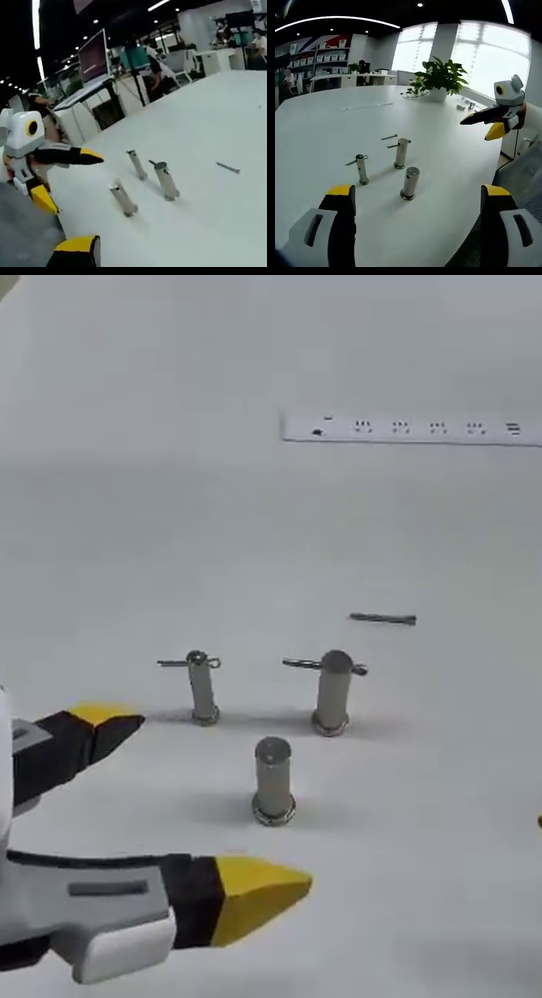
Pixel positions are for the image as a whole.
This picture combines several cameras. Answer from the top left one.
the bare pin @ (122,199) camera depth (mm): 255
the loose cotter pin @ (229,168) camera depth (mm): 269
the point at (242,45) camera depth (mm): 3038
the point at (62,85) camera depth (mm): 4973
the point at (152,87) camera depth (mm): 2411
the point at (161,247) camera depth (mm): 197
